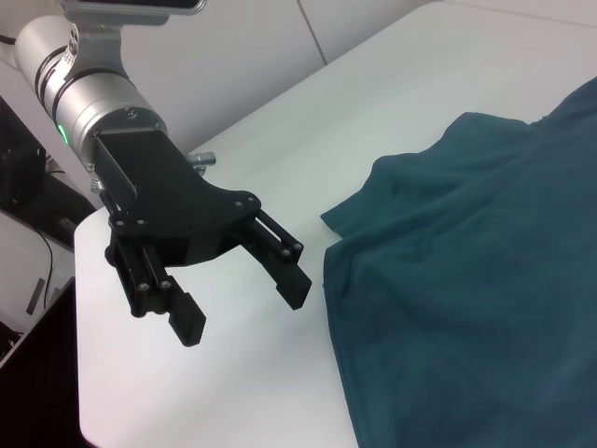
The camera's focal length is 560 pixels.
Depth to the shirt at (x=466, y=279), please.
Answer: 14.6 inches
The surface at (x=346, y=382) is how far from the surface at (x=478, y=322)?
Answer: 3.6 inches
Out of the surface at (x=478, y=322) and the surface at (x=180, y=390), which is closer in?
Answer: the surface at (x=478, y=322)
Check: the surface at (x=173, y=57) nearer than 20 inches to camera? Return a boolean.
Answer: false
